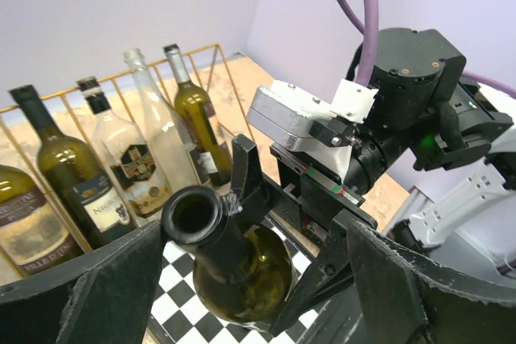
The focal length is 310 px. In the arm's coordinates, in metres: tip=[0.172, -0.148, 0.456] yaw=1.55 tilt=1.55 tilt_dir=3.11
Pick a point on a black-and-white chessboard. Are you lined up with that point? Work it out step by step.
Black-and-white chessboard: pixel (193, 327)
Going straight down, the gripper lands at: (239, 256)
Gap right in the picture ≈ 0.010 m (measured in the arm's xy plane; from this camera angle, the point appears left of the landing spot)
Gap up in the picture ≈ 0.055 m (measured in the arm's xy plane; from this camera angle, the point appears below the landing spot)
Picture right, in the arm's axes = (cos(yaw), sin(yaw)) = (cos(1.55), sin(1.55)) = (0.021, 1.000)
Picture up, in the arm's axes = (-sin(yaw), cos(yaw)) = (-1.000, 0.021)
Move = gap right * picture right + gap up * picture up = 0.010 * (0.021, 1.000) + 0.055 * (-1.000, 0.021) = (-0.055, 0.011) m
Target = tip + move = (0.172, -0.148) + (-0.055, 0.011) = (0.117, -0.137) m
Distance to move = sqrt((-0.055)^2 + 0.011^2) = 0.056 m
Lined up (within 0.02 m)? 0.056 >= 0.02, so no
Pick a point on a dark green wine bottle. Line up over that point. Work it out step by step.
Dark green wine bottle: pixel (244, 276)
Going straight down, the gripper lands at: (239, 256)
Gap right in the picture ≈ 0.009 m
Gap up in the picture ≈ -0.001 m
Picture right, in the arm's axes = (cos(yaw), sin(yaw)) = (cos(1.55), sin(1.55)) = (0.021, 1.000)
Picture up, in the arm's axes = (-sin(yaw), cos(yaw)) = (-1.000, 0.021)
Move = gap right * picture right + gap up * picture up = 0.009 * (0.021, 1.000) + (-0.001) * (-1.000, 0.021) = (0.001, 0.009) m
Target = tip + move = (0.172, -0.148) + (0.001, 0.009) = (0.173, -0.139) m
Distance to move = sqrt(0.001^2 + 0.009^2) = 0.009 m
Already lined up (within 0.02 m)? 0.009 < 0.02, so yes
